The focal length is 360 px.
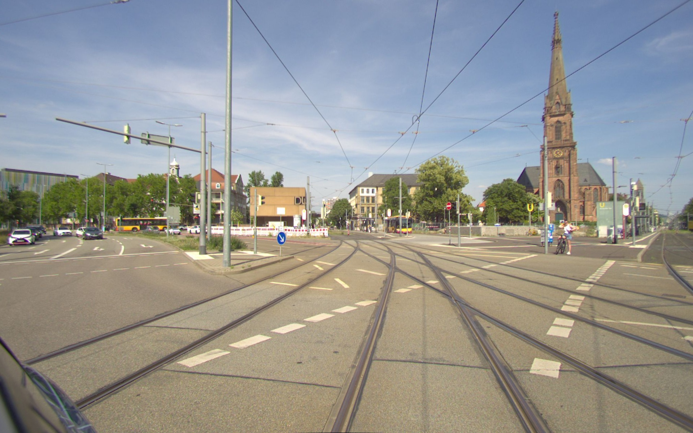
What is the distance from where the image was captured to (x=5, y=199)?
3726 cm

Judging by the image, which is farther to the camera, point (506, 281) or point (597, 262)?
point (597, 262)

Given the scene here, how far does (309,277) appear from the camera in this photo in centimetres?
1157

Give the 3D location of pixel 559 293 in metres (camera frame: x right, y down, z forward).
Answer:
(5.26, 1.82, 8.66)

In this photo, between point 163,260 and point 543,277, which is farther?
point 163,260

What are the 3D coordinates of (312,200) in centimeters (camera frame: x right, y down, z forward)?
(-343, -168, 4329)

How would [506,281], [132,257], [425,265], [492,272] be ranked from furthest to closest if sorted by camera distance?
[132,257] → [425,265] → [492,272] → [506,281]

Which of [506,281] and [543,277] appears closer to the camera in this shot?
[506,281]

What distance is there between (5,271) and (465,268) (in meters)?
18.5

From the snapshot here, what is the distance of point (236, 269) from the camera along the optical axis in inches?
503

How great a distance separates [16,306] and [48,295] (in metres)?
1.26

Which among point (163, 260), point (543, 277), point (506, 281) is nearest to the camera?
point (506, 281)

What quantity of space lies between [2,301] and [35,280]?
4.36 metres

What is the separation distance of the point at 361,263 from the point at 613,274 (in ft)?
30.0

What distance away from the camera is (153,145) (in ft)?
57.8

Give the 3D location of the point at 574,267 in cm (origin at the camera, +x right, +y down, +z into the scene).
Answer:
(904, 199, 1397)

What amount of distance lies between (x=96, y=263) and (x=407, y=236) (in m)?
35.7

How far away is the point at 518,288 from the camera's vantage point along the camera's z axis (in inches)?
356

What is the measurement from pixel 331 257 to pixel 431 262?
540 cm

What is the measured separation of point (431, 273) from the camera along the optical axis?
12.3 metres

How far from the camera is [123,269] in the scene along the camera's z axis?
1462cm

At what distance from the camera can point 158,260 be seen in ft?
59.8

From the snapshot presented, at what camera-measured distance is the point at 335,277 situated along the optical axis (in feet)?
37.5
